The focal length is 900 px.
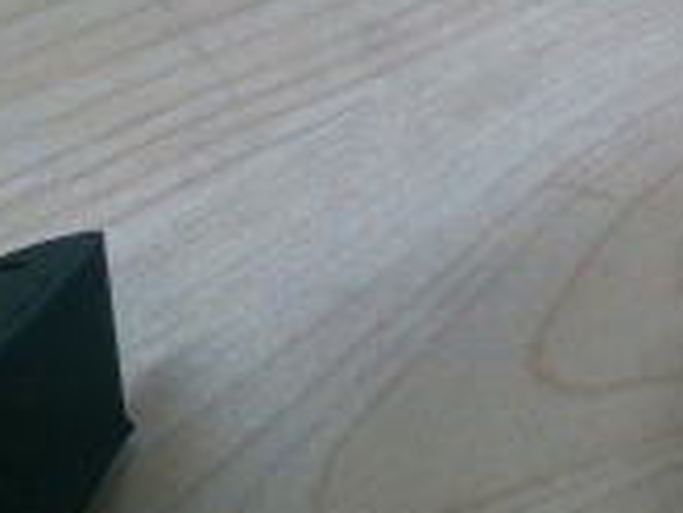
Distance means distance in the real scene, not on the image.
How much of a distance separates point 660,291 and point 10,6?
0.10 metres

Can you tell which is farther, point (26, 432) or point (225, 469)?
point (225, 469)

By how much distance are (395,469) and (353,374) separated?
0.01 m

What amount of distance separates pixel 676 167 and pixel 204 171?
0.06 m

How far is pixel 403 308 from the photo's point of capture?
10.8 cm

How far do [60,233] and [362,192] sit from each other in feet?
0.13

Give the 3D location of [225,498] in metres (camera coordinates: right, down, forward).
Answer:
(-0.013, 0.027, 0.099)

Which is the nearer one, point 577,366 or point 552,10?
point 577,366

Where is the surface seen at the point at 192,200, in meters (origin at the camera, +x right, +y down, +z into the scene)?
(-0.019, -0.007, 0.117)

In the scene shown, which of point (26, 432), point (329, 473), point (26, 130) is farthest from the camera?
point (26, 130)

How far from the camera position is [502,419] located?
102mm

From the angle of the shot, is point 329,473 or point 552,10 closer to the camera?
point 329,473

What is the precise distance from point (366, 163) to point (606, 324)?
0.04 meters

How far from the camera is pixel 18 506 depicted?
0.07 meters

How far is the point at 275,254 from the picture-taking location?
0.11 m

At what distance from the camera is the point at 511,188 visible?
0.12 metres

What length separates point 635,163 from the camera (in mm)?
116

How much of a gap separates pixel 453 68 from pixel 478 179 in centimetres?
1.8

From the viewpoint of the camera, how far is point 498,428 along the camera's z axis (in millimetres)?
101

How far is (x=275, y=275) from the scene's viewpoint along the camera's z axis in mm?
111

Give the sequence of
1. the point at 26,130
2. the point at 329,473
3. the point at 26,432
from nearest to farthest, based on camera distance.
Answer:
the point at 26,432, the point at 329,473, the point at 26,130

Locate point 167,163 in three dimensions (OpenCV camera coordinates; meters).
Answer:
(-0.023, -0.012, 0.120)

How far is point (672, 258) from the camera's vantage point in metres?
0.11
